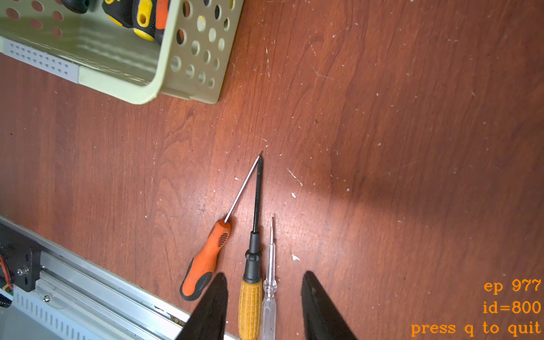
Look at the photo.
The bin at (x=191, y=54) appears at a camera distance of 13.0 cm.
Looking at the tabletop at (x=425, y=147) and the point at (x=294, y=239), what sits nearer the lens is the tabletop at (x=425, y=147).
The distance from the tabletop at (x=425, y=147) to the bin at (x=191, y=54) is 18.0 cm.
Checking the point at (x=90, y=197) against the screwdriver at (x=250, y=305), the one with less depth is the screwdriver at (x=250, y=305).
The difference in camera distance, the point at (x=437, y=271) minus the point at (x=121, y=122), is -6.4 cm.
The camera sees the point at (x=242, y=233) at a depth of 20.5 cm.
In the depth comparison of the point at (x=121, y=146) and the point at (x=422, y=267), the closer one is the point at (x=422, y=267).
